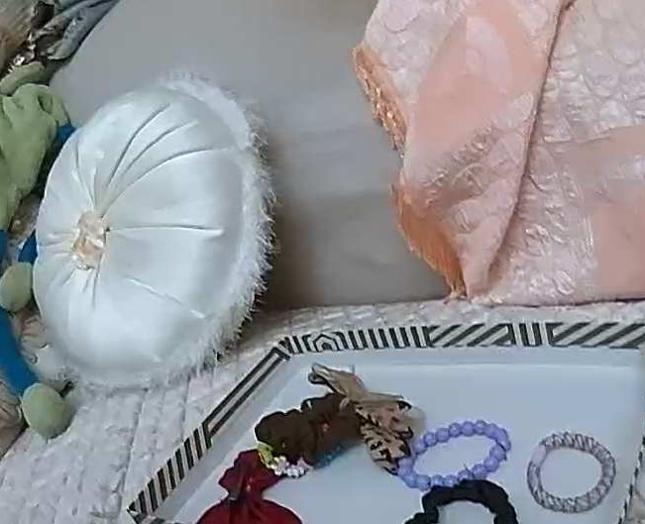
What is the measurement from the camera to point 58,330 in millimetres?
742

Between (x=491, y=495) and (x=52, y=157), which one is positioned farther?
(x=52, y=157)

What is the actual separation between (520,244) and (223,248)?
0.295m

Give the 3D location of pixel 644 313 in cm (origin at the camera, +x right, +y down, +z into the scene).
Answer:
(26.7, 2.8, 46.3)

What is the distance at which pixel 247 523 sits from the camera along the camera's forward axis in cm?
36.4

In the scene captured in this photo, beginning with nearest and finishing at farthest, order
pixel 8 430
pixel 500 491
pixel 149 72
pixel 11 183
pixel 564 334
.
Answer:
pixel 500 491 → pixel 564 334 → pixel 8 430 → pixel 149 72 → pixel 11 183

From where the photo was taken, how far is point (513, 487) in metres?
0.328

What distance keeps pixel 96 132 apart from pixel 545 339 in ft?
1.887

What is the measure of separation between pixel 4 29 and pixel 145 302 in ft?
2.267

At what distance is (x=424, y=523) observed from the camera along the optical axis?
310 mm

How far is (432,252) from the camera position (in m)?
0.596

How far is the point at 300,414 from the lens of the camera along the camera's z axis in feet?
1.364

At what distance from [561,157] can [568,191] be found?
31 mm

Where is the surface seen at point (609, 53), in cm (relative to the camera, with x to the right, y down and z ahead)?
(23.0, -19.4, 46.1)

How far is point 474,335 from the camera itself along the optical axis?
458mm

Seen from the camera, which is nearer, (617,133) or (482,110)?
(617,133)

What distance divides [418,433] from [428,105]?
304 millimetres

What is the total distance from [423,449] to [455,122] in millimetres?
293

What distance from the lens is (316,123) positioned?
67.8 cm

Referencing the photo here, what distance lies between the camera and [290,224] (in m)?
0.734

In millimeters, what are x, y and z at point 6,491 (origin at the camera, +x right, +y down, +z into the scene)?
(-372, 237, 605)

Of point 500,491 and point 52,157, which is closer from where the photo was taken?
point 500,491

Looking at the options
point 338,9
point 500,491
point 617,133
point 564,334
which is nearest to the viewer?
point 500,491
